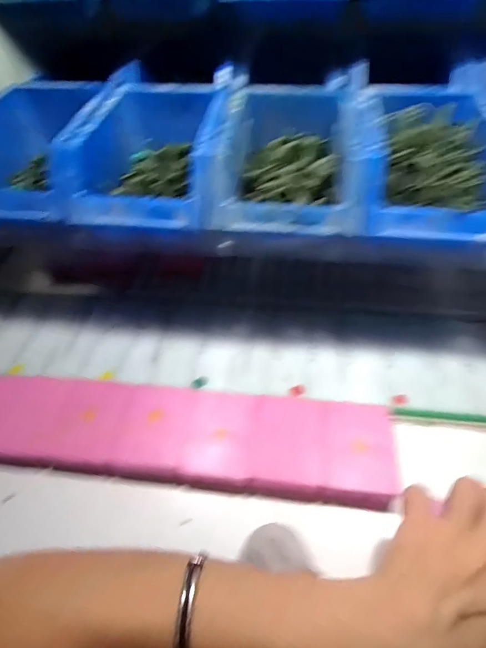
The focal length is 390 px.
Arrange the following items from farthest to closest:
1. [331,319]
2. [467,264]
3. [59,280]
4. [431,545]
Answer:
[59,280] → [331,319] → [467,264] → [431,545]

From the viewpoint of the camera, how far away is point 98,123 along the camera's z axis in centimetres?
35.3

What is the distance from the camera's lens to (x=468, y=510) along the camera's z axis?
0.768 feet

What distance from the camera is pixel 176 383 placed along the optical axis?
39.0cm

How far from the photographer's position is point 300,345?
0.415 metres

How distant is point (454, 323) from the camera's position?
0.418m

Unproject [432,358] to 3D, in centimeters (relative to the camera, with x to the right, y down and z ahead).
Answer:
(18.8, 3.4, 38.9)

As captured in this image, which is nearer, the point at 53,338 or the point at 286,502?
the point at 286,502

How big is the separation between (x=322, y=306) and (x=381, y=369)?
0.111m

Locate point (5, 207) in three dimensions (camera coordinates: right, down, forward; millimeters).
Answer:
(-245, -120, 405)

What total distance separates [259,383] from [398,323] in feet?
0.561

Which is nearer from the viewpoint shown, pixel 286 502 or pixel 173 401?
pixel 286 502

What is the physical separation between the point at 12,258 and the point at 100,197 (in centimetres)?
23.6

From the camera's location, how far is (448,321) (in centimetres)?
42.1

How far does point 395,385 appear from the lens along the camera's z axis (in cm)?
37.3

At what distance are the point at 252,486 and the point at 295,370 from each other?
0.399ft

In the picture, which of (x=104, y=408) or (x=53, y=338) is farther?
(x=53, y=338)

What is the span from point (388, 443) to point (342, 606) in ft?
0.509

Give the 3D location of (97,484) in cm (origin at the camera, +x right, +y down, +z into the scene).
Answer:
(-12.3, 13.5, 33.1)

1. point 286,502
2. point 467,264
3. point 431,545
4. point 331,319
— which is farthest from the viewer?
point 331,319

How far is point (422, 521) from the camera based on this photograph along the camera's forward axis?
0.773 feet

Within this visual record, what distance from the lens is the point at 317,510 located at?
30.8cm

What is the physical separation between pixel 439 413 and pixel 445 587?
0.583 feet
